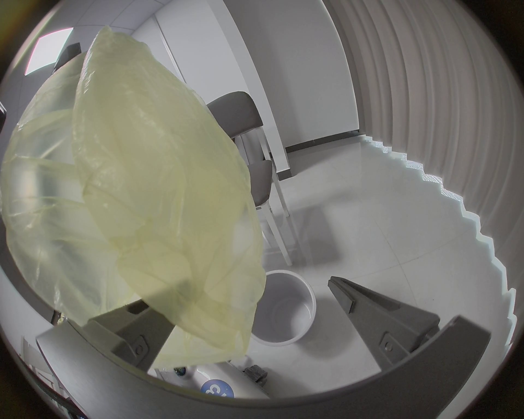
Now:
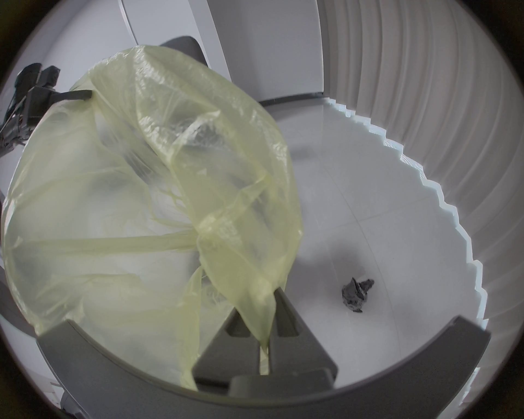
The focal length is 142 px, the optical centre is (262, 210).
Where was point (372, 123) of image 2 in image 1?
[408, 158]
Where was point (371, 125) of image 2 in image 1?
[407, 160]
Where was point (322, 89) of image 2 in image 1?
[357, 127]
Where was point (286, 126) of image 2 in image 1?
[328, 168]
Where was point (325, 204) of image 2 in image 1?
[368, 247]
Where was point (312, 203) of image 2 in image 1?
[356, 247]
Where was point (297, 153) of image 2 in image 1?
[340, 196]
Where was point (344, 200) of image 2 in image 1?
[386, 243]
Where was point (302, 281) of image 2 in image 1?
[344, 323]
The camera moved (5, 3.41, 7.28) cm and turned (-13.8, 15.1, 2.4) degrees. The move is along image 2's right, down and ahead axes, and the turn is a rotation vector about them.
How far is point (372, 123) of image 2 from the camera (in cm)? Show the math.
Same point in image 1: (408, 158)
Lens distortion: too large to triangulate
Depth ≈ 92.7 cm
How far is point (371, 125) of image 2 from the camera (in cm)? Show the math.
Same point in image 1: (407, 160)
Lens distortion: too large to triangulate
Depth ≈ 95.1 cm
